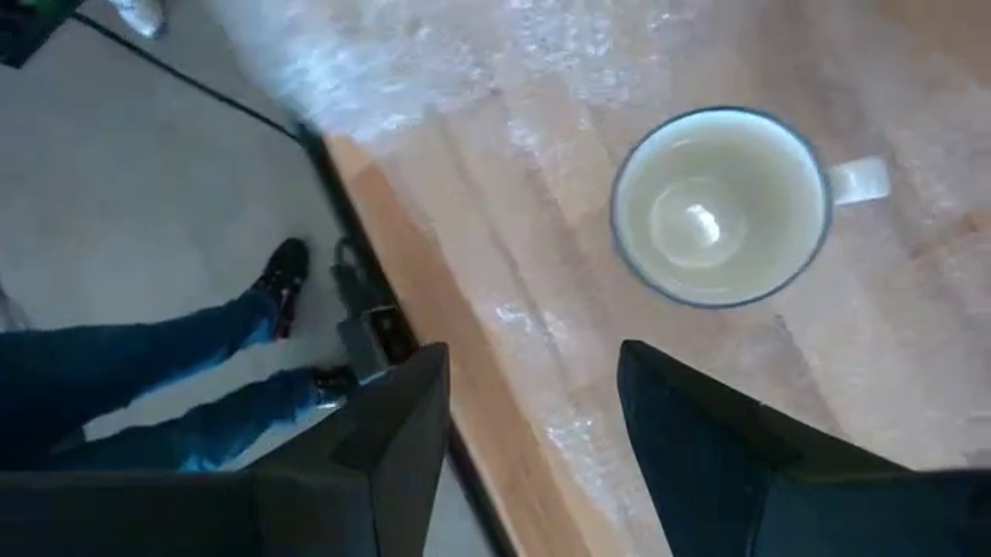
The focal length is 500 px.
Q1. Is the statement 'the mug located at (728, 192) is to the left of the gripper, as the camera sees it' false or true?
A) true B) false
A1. B

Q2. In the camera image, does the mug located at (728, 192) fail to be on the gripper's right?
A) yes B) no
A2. B

